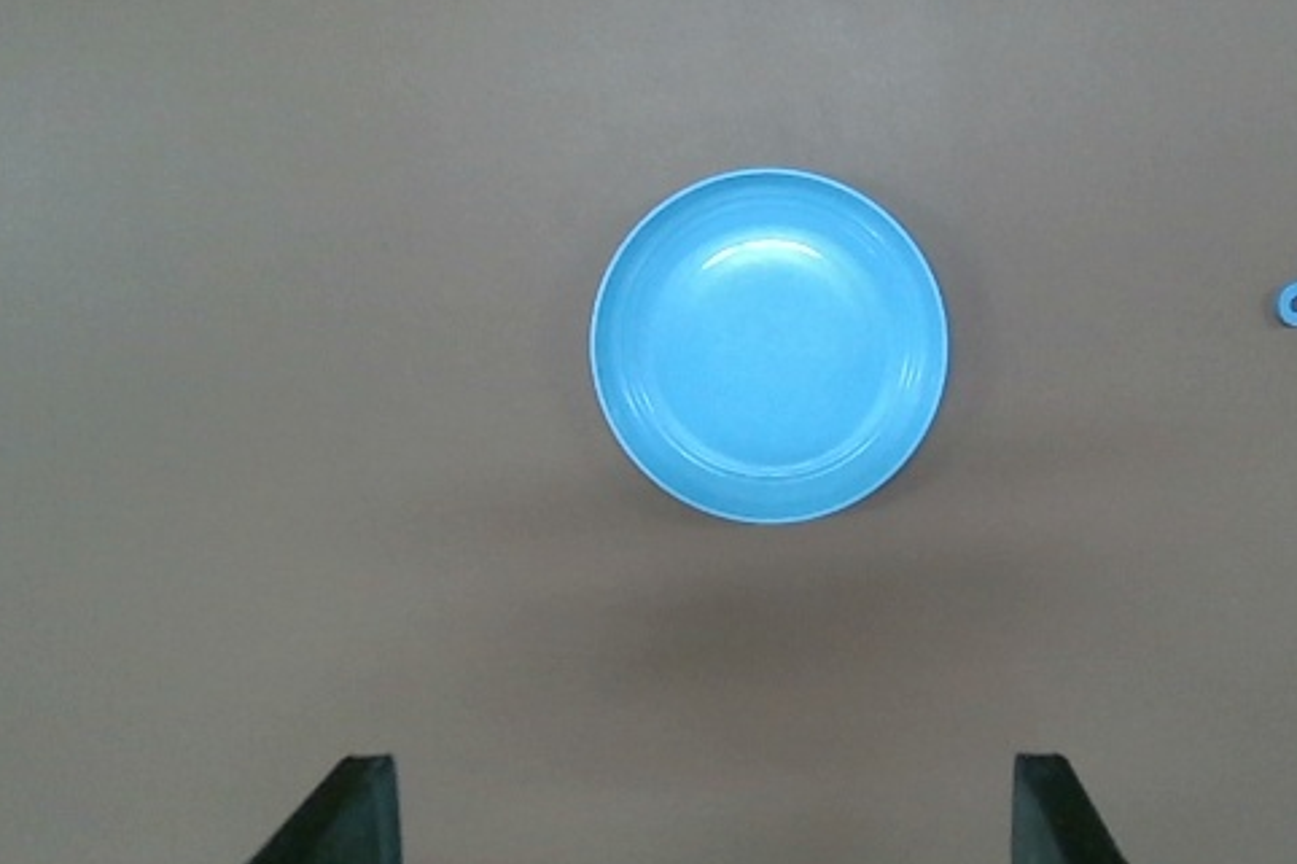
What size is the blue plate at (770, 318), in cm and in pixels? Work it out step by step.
Real size ≈ 19.6 cm
Edge pixels: (590, 345), (945, 345)
Size in pixels = 945 - 590 = 355 px
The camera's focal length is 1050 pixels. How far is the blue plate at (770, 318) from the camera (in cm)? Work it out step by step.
Depth = focal length × real size / size in pixels = 1050 × 19.6 / 355 = 58.0 cm
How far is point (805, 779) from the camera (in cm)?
63.3
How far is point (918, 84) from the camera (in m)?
0.577
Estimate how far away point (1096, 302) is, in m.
0.592
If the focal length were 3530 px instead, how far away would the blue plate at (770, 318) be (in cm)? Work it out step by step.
Depth = focal length × real size / size in pixels = 3530 × 19.6 / 355 = 194.9 cm
